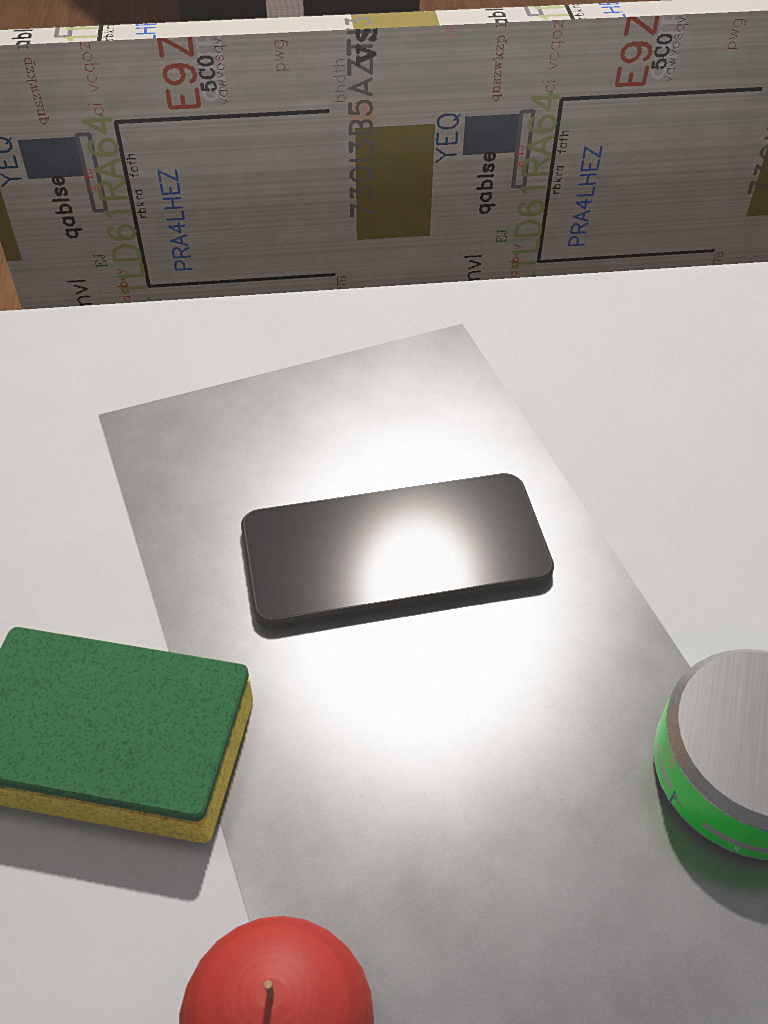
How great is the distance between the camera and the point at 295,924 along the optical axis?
0.368 metres

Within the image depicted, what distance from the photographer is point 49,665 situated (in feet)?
1.513

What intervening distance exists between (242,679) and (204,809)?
0.197 feet

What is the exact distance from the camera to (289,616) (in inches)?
19.81

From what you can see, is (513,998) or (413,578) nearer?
(513,998)

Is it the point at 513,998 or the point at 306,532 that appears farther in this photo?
the point at 306,532

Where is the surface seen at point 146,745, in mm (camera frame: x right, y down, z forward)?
(-98, 97, 437)

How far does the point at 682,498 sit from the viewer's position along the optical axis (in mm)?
564

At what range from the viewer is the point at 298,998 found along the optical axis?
1.125ft

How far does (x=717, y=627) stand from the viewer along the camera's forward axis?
51.1 cm

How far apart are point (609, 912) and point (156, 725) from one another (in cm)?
20.0

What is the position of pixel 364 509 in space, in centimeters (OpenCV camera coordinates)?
(-1.0, -0.1, 54.6)

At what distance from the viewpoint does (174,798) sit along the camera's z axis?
0.422 m

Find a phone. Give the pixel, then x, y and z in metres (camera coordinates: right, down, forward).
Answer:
(393,550), at (0.005, 0.019, 0.529)

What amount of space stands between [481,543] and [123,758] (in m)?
0.204

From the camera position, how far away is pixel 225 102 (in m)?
0.683

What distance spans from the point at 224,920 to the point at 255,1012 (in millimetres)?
83

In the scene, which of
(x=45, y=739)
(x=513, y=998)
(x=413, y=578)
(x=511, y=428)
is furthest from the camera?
(x=511, y=428)
